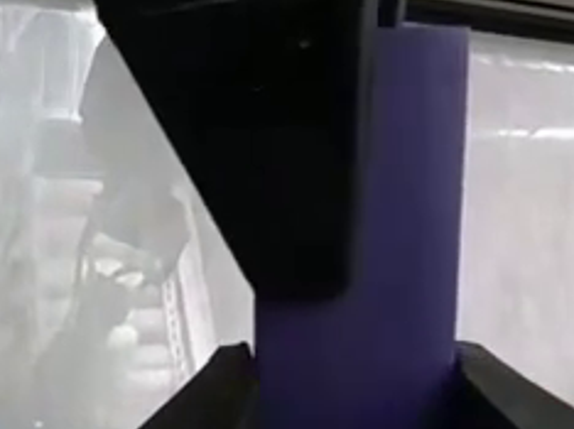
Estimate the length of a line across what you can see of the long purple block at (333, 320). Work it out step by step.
True span ≈ 2.4 cm
Opposite edges: (255, 317), (454, 326)
Span in pixels = √((454 - 255)² + (326 - 317)²) = 199 px
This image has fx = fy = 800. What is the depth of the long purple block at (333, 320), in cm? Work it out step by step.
Depth = focal length · true span / span in pixels = 800 · 2.4 / 199 = 9.6 cm
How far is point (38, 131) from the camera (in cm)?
34.0
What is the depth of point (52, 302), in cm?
29.6
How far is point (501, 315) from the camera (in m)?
0.360
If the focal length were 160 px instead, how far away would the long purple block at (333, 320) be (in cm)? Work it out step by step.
Depth = focal length · true span / span in pixels = 160 · 2.4 / 199 = 1.9 cm
